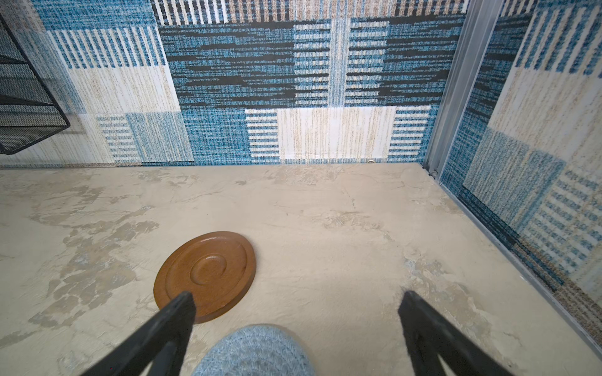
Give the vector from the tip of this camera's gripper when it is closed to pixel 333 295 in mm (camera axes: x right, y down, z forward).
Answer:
(39, 60, 131)

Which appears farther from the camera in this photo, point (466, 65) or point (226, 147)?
point (226, 147)

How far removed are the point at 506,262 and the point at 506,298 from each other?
0.054 m

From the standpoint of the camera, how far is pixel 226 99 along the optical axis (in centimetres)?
45.2

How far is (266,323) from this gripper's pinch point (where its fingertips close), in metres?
0.138

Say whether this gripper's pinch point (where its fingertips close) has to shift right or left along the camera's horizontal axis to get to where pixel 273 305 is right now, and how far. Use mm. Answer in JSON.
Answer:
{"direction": "left", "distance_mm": 23}

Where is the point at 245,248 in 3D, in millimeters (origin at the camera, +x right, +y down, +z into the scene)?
(-65, 75, 267)

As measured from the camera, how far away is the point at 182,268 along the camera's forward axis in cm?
24.9

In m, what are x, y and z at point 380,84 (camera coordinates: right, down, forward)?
(0.168, -0.190, 0.429)

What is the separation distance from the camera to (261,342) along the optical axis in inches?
7.55

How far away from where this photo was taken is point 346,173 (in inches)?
17.04

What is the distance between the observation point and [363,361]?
0.590 ft

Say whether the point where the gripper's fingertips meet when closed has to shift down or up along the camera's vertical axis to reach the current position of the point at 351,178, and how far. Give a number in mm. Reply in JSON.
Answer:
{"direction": "up", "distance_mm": 63}

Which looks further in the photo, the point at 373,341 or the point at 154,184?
the point at 154,184

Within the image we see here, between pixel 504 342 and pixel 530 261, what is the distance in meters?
0.172

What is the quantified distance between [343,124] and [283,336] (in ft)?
1.289

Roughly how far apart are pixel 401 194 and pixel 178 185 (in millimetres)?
415

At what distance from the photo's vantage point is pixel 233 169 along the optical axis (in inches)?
18.13

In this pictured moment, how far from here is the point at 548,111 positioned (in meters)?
0.268

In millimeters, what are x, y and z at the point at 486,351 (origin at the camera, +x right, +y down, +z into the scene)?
(164, 135, 183)

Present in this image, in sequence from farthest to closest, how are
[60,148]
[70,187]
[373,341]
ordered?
[60,148] > [70,187] > [373,341]

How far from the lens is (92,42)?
1.334 feet

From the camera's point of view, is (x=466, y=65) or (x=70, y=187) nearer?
(x=466, y=65)

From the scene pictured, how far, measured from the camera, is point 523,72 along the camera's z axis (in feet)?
0.977

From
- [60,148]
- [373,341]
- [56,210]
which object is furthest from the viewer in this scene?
[60,148]

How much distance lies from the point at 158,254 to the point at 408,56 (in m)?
0.519

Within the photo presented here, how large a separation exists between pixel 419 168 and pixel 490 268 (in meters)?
0.231
